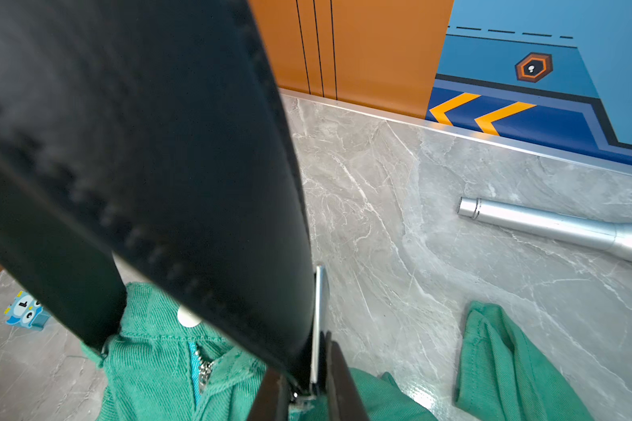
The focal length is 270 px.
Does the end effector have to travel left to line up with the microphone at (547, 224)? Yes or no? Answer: No.
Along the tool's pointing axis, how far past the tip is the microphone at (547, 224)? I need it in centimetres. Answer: 25.3
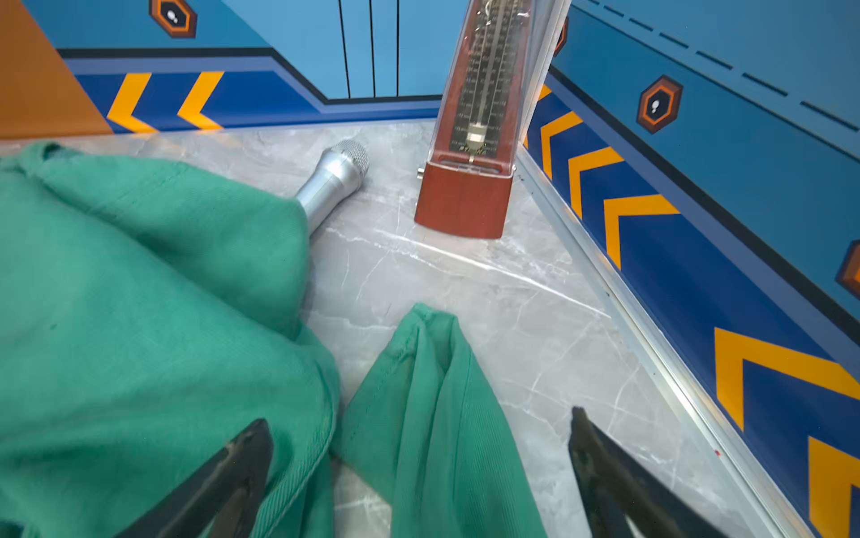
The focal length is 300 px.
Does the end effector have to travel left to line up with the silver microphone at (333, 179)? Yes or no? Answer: Yes.
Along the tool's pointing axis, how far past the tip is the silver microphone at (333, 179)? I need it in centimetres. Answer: 24.6
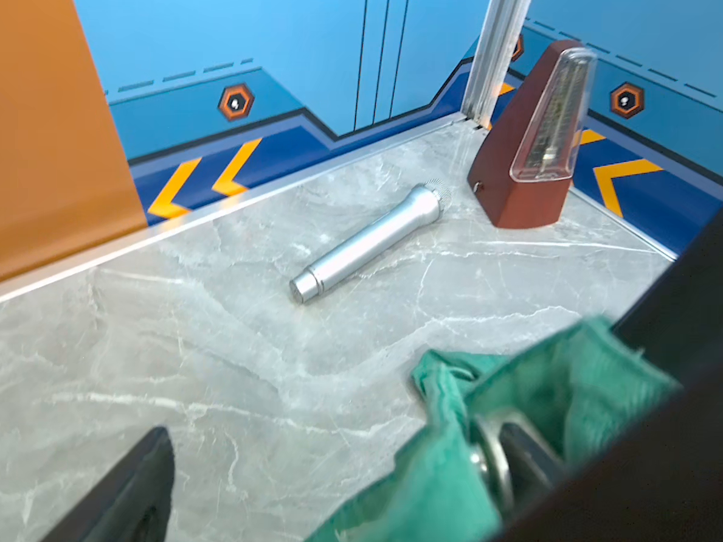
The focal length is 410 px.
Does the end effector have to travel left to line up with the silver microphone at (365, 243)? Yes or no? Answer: No.
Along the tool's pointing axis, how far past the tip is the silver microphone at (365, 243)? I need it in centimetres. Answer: 33.4
